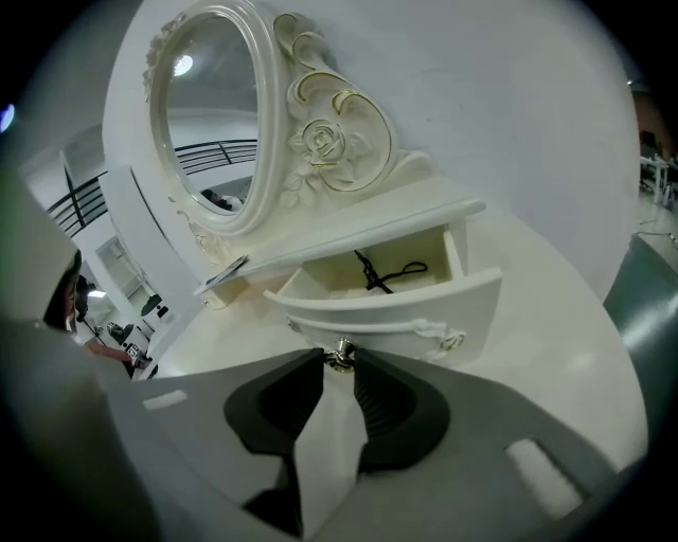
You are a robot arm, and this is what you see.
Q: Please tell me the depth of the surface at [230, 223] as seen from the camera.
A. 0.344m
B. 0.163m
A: A.
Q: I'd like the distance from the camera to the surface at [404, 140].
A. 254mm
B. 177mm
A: B.
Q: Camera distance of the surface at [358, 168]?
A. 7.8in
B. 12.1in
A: A.
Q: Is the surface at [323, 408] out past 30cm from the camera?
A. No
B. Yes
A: A.
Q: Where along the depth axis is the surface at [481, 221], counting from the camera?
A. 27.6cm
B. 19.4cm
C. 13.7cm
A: B.
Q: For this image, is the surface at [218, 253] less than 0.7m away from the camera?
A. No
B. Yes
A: B.
